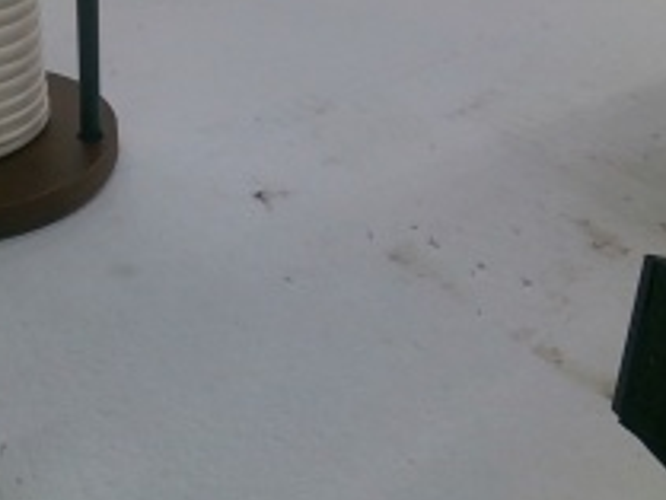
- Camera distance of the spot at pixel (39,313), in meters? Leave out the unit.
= 0.170
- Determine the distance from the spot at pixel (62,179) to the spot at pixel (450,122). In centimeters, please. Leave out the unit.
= 17.1
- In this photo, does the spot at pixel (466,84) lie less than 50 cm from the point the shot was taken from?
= Yes
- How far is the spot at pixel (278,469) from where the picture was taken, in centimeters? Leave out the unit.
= 14.8
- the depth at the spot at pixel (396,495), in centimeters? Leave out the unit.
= 14.9
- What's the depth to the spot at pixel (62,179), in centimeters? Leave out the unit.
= 20.3
